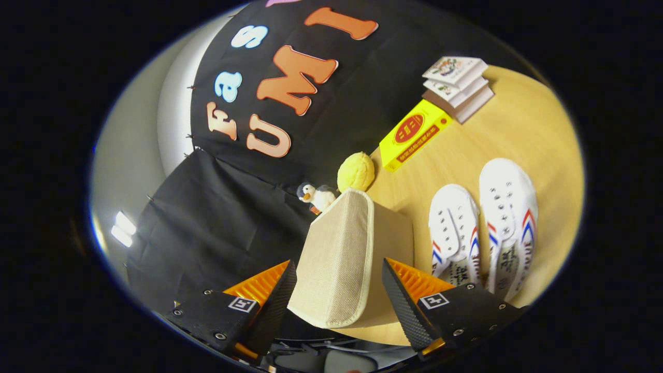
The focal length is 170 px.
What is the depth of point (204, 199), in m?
0.87
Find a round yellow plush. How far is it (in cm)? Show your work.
Position in the image: (358, 169)
Edges: (337, 173), (374, 170)
Apparent span = sqrt((374 - 337)^2 + (173 - 170)^2) = 37 px
True span ≈ 11.4 cm
Distance from the camera = focal length * true span / apparent span = 170 * 11.4 / 37 = 52.4 cm
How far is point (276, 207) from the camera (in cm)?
108.2
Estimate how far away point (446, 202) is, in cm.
20.8
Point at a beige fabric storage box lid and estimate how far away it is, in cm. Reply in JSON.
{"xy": [360, 233], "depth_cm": 19.9}
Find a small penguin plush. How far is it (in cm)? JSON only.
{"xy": [321, 196], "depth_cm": 67.8}
